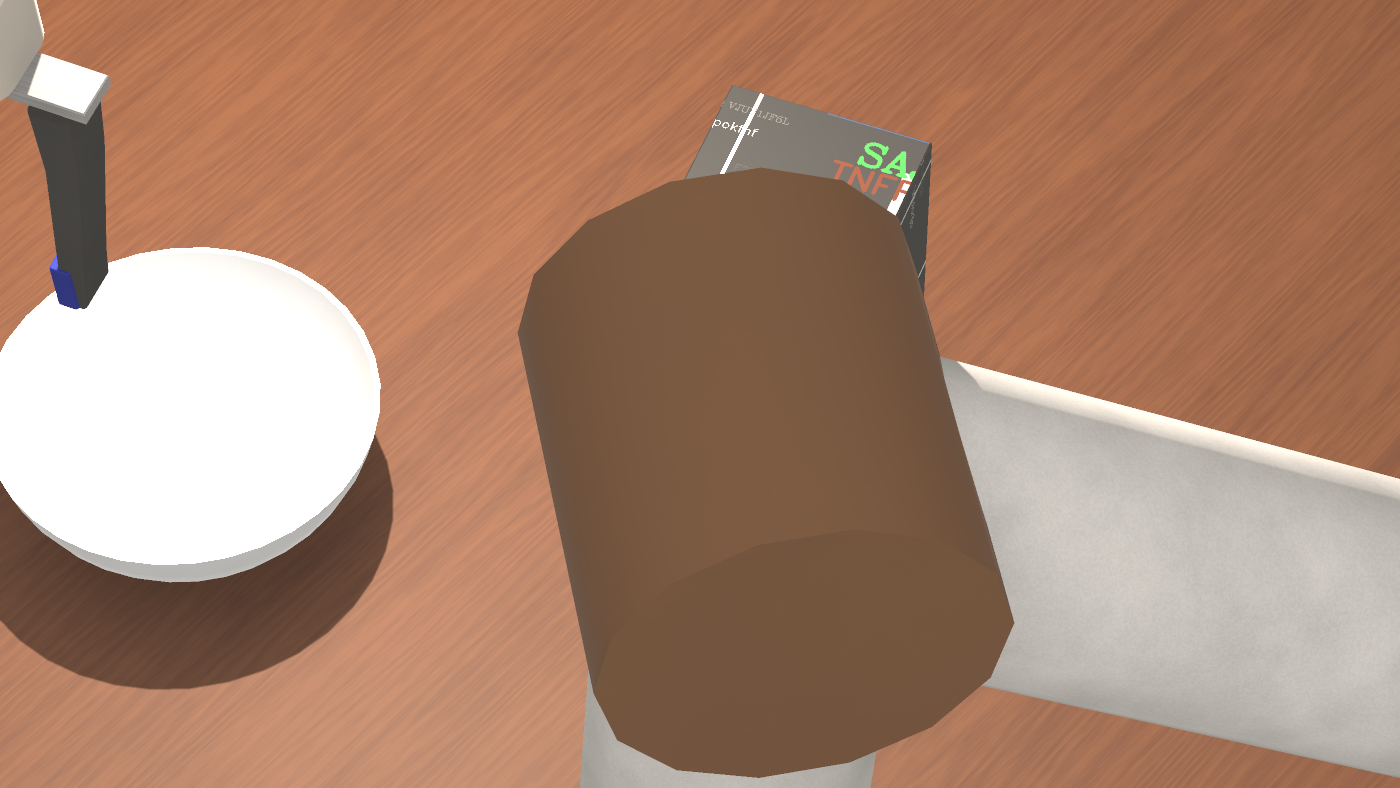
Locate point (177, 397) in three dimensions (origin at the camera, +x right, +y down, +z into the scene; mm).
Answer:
(-238, 2, 2132)

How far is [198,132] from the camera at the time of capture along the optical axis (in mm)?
2235

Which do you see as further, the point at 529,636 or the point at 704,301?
the point at 529,636

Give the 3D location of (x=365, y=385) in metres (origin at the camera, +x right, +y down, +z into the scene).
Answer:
(-0.149, -0.004, 2.079)

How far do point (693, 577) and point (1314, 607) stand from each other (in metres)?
0.198

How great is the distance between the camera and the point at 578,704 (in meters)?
2.037

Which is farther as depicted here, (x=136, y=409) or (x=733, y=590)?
(x=136, y=409)

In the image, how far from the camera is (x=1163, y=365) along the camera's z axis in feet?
7.046

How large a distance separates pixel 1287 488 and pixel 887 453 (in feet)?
0.498

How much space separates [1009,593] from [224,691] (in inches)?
36.64

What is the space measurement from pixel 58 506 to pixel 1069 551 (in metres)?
0.987

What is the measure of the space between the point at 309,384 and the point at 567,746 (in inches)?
8.56

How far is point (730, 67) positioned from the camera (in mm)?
2258

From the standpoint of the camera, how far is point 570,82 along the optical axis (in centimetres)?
225.3

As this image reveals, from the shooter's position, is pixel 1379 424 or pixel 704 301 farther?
pixel 1379 424

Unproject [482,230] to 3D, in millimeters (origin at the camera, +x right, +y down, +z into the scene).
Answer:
(-102, -77, 2198)

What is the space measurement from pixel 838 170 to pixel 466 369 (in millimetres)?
238

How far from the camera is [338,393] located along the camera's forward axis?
82.74 inches

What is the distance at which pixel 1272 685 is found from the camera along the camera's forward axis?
121.3cm

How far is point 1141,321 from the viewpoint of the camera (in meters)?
2.163

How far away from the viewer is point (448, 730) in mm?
2030
